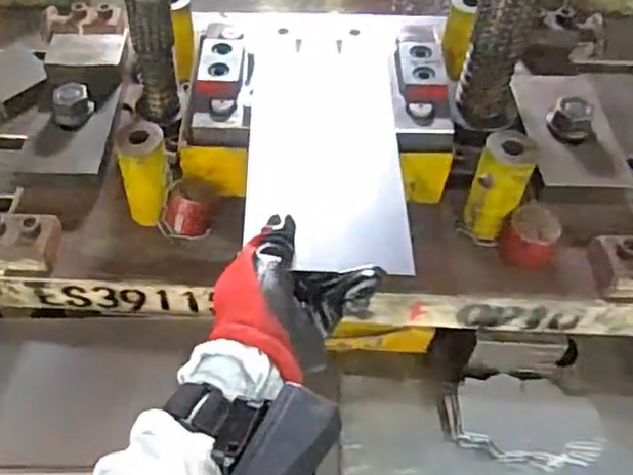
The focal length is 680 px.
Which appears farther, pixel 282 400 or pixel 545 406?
pixel 545 406

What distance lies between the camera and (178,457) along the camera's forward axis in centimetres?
34.7

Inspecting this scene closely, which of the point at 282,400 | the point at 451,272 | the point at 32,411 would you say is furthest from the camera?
the point at 451,272

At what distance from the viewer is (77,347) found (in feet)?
1.941

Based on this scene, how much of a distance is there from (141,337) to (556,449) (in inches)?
14.59

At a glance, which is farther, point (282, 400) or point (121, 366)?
point (121, 366)

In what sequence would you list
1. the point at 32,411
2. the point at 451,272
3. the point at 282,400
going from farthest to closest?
the point at 451,272 → the point at 32,411 → the point at 282,400

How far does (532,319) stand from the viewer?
615 millimetres

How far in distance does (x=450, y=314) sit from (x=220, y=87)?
0.921 feet

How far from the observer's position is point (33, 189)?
62.9 centimetres

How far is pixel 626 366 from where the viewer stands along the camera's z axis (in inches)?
28.13

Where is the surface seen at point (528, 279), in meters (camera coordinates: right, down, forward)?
(0.173, 0.033, 0.602)

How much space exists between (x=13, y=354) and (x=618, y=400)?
55.0cm

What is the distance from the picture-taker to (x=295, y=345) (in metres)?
0.435

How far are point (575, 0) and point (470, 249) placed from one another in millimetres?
627

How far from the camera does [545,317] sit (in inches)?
24.19

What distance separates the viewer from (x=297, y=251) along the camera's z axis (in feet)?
1.652

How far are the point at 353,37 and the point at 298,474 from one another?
440 millimetres

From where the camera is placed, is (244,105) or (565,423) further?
(565,423)

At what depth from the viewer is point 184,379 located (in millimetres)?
393

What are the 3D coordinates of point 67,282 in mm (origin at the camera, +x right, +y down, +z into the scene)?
(-217, 39, 579)

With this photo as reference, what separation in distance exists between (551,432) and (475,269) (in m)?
0.155

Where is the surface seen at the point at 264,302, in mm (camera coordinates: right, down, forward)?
(-33, 39, 422)
